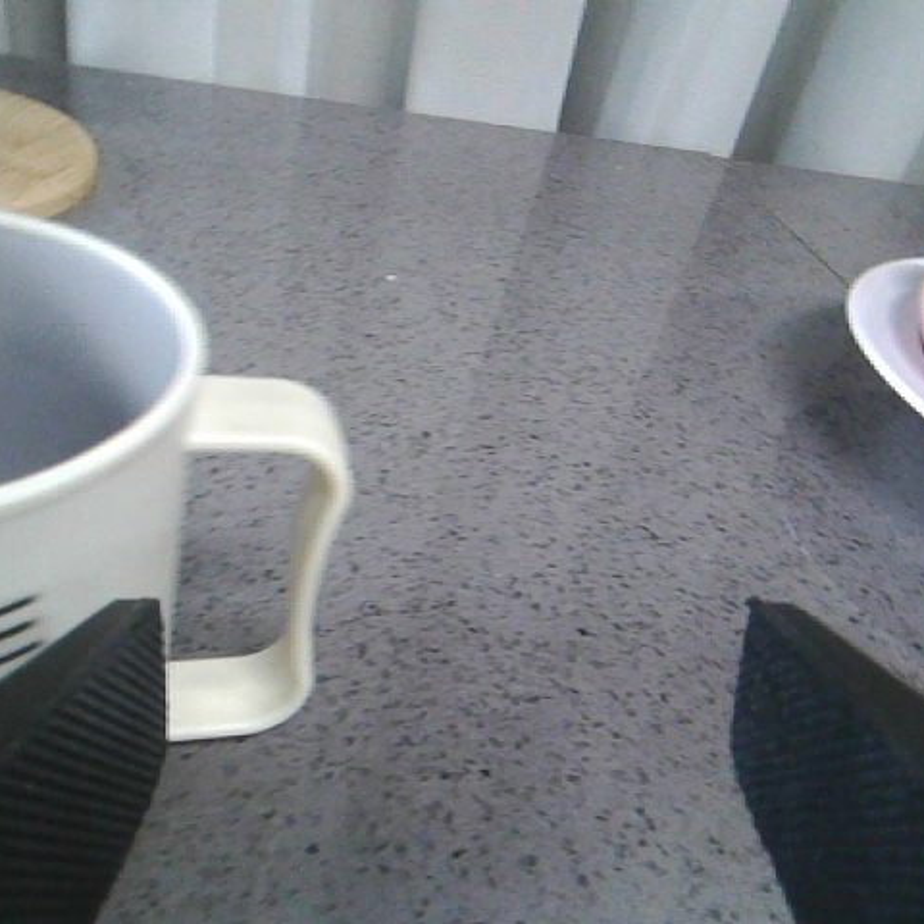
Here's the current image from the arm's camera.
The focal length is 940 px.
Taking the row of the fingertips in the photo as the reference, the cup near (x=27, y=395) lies above it.
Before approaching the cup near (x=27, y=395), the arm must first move 8 cm to the left and 2 cm up.
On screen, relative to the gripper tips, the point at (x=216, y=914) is lower.
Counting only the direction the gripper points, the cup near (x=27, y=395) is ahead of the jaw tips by 7 cm.
